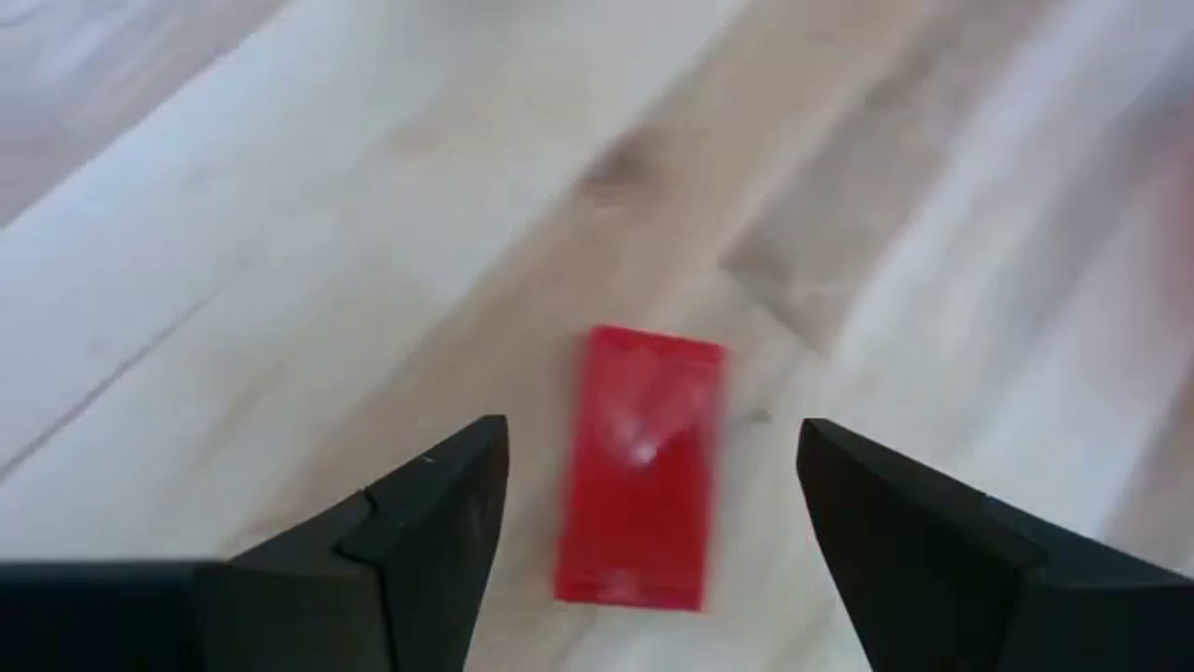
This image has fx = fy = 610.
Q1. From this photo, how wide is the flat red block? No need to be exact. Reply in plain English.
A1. Approximately 4 cm.

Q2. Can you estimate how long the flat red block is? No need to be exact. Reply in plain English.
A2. 7 cm end to end.

